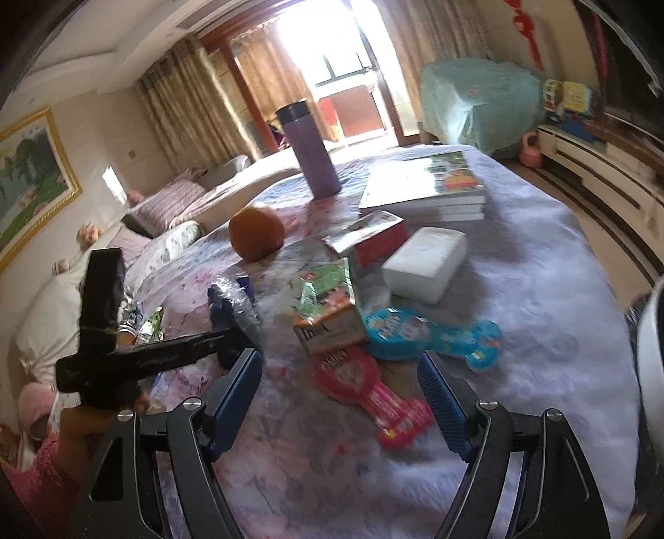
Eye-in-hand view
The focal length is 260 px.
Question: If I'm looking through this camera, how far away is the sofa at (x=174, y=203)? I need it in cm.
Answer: 195.2 cm

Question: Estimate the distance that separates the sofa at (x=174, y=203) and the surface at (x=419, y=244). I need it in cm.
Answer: 243.8 cm

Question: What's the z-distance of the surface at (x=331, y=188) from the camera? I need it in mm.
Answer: 496 mm

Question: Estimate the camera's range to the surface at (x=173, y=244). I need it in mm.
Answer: 1500 mm

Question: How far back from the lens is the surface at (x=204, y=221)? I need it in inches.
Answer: 70.4 in

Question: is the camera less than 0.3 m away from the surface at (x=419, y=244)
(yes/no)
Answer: Yes

